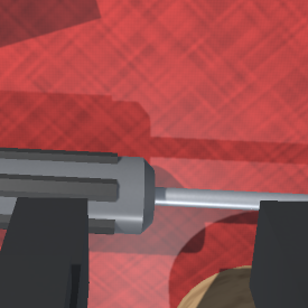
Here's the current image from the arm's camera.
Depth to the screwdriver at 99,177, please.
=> 137 mm.
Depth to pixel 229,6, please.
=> 136 mm.
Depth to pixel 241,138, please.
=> 154 mm.
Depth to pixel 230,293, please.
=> 166 mm.
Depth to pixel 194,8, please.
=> 135 mm.
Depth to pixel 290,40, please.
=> 141 mm.
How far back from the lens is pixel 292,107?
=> It's about 150 mm away.
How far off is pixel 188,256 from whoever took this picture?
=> About 172 mm.
